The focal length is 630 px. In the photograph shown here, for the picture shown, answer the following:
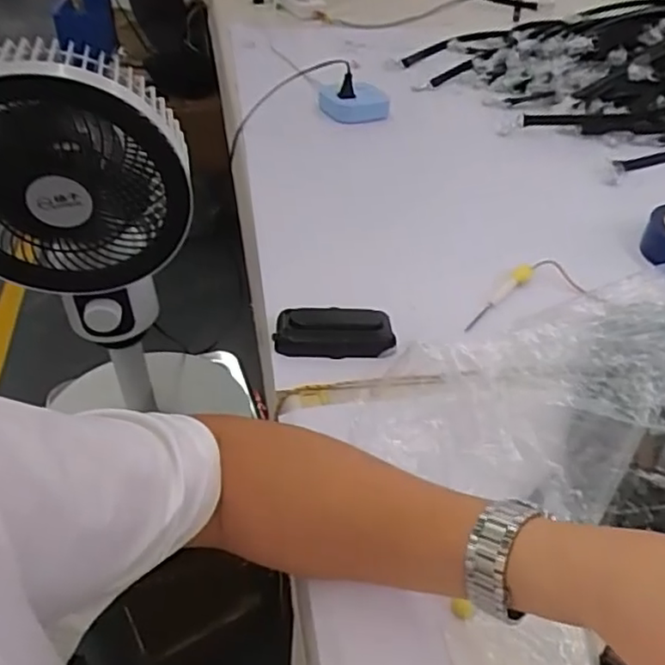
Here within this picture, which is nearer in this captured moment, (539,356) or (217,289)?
(539,356)

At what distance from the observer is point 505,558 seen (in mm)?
301

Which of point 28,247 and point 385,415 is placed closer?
point 385,415

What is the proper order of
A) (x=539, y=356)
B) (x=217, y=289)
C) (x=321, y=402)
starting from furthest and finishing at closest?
(x=217, y=289)
(x=321, y=402)
(x=539, y=356)

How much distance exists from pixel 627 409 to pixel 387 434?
0.575ft

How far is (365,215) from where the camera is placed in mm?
1048

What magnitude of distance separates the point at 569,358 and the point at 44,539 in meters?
0.357

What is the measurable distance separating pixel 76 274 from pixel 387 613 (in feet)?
1.347

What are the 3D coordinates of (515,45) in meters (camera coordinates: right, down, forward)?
(0.334, -0.525, 1.156)

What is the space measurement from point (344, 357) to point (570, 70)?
0.776 m

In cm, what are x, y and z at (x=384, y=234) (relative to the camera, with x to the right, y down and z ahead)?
(8.6, -16.3, 104.7)

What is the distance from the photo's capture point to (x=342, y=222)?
1062 millimetres

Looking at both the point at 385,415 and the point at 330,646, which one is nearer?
the point at 330,646

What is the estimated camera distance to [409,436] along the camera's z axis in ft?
1.636

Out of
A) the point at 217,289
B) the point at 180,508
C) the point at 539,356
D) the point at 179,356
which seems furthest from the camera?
the point at 217,289

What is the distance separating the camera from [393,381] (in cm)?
54.6

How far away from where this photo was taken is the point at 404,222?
3.385 feet

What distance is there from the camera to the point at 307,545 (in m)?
0.368

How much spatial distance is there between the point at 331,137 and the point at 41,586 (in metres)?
0.854

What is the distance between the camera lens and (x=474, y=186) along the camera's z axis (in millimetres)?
993

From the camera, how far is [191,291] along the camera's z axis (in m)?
2.243

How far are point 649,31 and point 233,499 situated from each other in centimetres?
108.3

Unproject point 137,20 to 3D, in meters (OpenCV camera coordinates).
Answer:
(-0.622, -0.999, 2.022)
